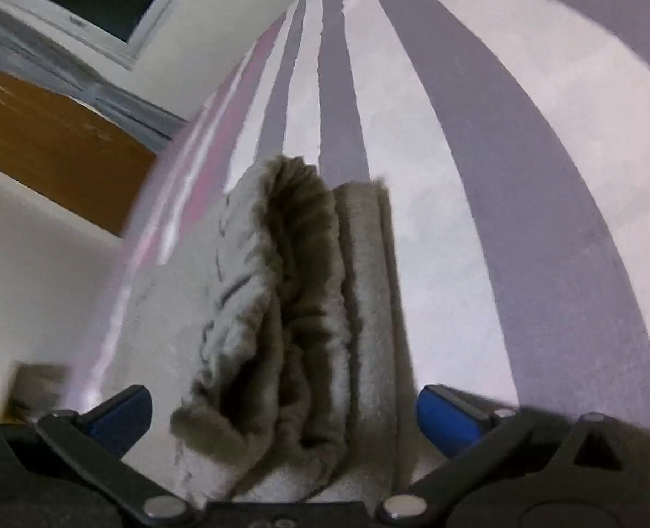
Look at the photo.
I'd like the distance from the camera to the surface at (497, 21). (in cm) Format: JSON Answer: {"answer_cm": 20.6}
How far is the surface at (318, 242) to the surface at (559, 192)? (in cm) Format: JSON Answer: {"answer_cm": 10.0}
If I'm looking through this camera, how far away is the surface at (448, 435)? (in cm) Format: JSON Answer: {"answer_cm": 10.3}
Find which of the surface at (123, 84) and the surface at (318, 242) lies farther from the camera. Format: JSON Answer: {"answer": "surface at (123, 84)"}
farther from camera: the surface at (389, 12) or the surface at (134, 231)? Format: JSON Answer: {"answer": "surface at (134, 231)"}
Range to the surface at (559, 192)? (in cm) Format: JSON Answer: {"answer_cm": 13.1}
